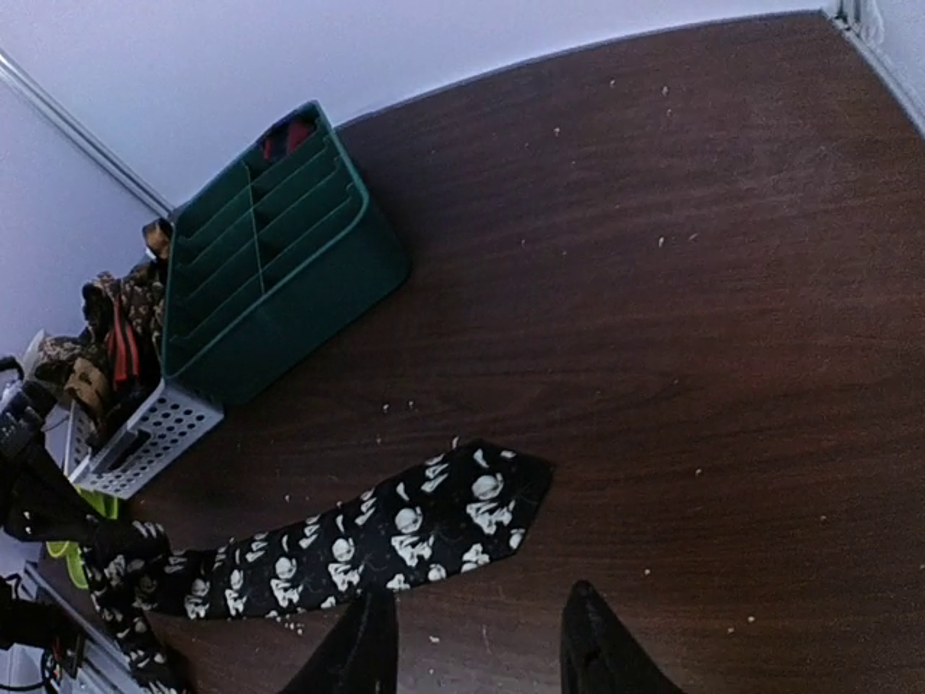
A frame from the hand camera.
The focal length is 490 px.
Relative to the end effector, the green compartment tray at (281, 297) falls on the left.
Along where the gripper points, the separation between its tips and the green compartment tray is 10.6 inches.
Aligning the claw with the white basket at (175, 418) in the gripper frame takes 10.8 inches left and 5.3 inches down.
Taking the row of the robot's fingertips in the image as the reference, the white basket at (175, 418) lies above it.
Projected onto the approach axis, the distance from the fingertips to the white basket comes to 10.6 inches.
